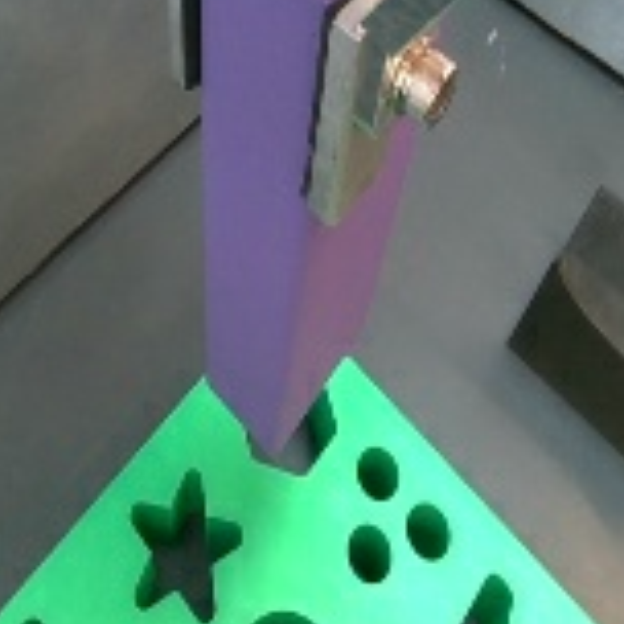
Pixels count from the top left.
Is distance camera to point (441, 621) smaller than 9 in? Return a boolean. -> False
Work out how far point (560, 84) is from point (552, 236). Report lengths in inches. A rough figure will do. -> 5 in
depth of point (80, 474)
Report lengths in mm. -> 372 mm
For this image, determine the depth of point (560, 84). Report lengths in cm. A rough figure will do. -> 55 cm
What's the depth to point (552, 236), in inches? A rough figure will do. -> 19 in
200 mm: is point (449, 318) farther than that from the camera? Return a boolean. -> True
